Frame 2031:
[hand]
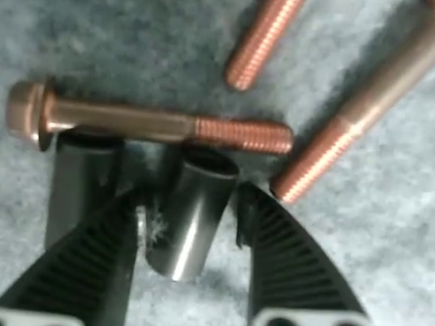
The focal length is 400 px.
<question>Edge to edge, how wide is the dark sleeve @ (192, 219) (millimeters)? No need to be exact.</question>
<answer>~16 millimeters.</answer>
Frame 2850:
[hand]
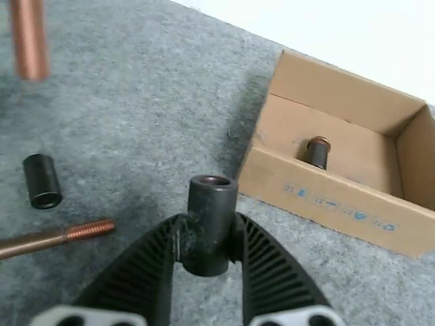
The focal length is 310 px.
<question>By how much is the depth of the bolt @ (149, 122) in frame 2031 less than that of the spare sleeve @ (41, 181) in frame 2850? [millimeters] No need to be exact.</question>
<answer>90 millimeters.</answer>
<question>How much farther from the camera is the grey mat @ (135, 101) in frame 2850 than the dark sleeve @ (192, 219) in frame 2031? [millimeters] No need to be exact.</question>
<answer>174 millimeters.</answer>
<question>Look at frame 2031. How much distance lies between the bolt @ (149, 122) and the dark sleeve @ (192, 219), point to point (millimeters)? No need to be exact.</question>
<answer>~28 millimeters.</answer>
